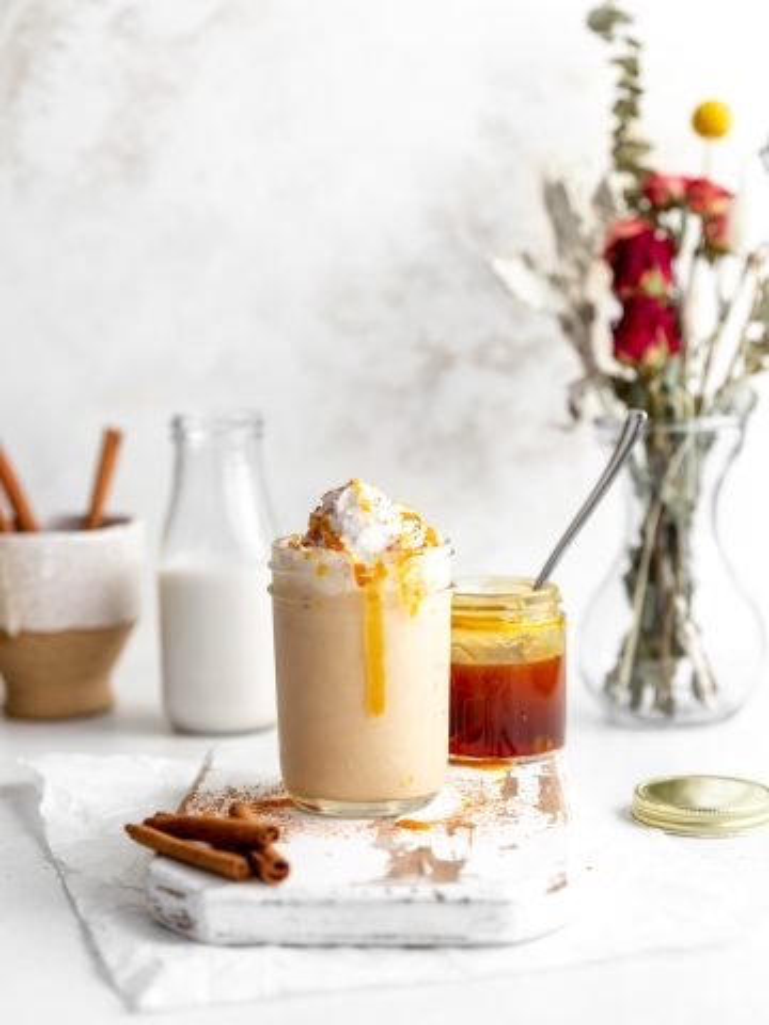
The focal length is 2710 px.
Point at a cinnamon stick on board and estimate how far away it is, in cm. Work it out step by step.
Position in the image: (216, 829)
Edges: (146, 821), (278, 836)
Apparent span = sqrt((278 - 146)^2 + (836 - 821)^2) = 133 px
True span: about 5.0 cm
Distance = focal length * true span / apparent span = 2710 * 5.0 / 133 = 101.9 cm
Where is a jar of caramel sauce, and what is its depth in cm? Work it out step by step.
Position in the image: (507, 669)
Edges: (505, 759), (509, 577)
Apparent span = sqrt((509 - 505)^2 + (759 - 577)^2) = 182 px
True span: about 7.9 cm
Distance = focal length * true span / apparent span = 2710 * 7.9 / 182 = 117.6 cm
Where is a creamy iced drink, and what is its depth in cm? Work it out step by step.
Position in the image: (362, 656)
Edges: (357, 481), (362, 814)
Apparent span = sqrt((362 - 357)^2 + (814 - 481)^2) = 333 px
True span: about 13.2 cm
Distance = focal length * true span / apparent span = 2710 * 13.2 / 333 = 107.4 cm
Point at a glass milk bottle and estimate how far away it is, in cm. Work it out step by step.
Position in the image: (218, 579)
Edges: (214, 417), (218, 729)
Apparent span = sqrt((218 - 214)^2 + (729 - 417)^2) = 312 px
True span: about 15.3 cm
Distance = focal length * true span / apparent span = 2710 * 15.3 / 312 = 132.9 cm
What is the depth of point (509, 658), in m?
1.181
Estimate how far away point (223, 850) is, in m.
1.019
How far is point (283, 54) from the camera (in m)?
1.431
